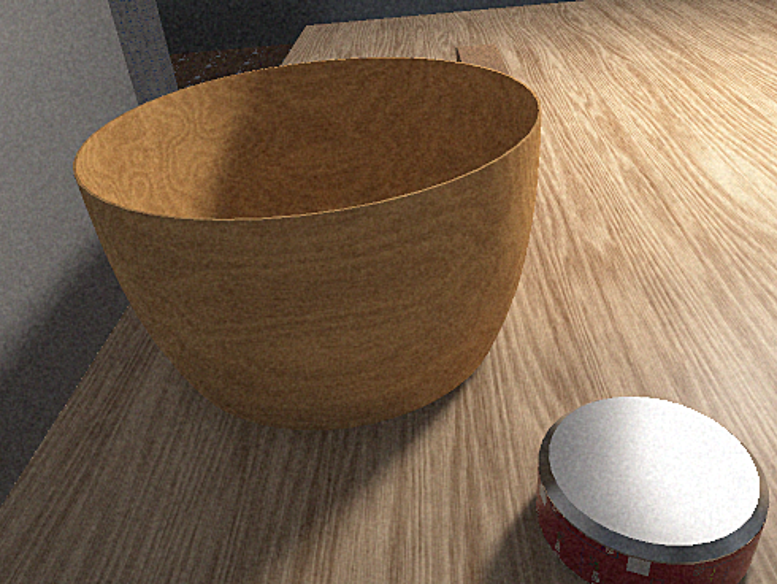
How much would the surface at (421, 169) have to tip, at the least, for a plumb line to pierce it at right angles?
approximately 80°
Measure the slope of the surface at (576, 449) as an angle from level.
approximately 0°
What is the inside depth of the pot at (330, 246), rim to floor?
approximately 5.1 in
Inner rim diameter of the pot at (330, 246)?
approximately 9.3 in
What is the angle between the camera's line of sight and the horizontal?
approximately 32°
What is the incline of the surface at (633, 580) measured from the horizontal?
approximately 90°
